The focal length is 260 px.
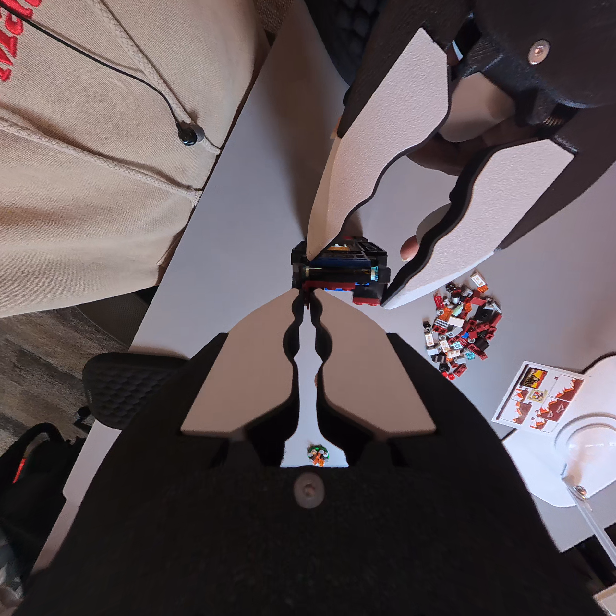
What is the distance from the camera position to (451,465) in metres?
0.057

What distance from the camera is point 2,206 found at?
16.2 cm

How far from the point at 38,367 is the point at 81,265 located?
1.665 meters

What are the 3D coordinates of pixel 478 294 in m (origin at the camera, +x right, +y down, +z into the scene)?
(0.201, -0.015, 0.305)

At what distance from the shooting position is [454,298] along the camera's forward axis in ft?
0.997

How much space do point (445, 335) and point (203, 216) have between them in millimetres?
326

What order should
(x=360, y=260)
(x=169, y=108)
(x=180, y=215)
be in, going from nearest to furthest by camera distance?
(x=360, y=260)
(x=169, y=108)
(x=180, y=215)

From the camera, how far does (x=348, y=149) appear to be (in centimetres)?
10.7

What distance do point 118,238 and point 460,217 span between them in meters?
0.276

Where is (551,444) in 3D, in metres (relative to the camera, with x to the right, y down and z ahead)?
(0.339, 0.191, 0.362)

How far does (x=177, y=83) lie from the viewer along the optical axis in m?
0.195

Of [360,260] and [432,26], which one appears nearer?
[432,26]

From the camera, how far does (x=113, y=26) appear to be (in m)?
0.143

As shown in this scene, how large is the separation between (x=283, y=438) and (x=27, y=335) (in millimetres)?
1852

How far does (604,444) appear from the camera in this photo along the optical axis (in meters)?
0.344

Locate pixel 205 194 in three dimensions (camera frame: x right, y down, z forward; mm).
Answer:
(-116, -128, 297)

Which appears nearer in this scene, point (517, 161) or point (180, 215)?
point (517, 161)

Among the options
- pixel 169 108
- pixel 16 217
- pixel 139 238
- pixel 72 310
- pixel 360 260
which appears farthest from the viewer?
pixel 72 310

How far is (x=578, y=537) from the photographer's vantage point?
418 mm

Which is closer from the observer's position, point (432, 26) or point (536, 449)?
point (432, 26)

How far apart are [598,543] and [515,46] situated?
2324 millimetres

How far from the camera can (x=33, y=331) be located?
1292 millimetres

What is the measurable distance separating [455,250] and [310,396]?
0.306m
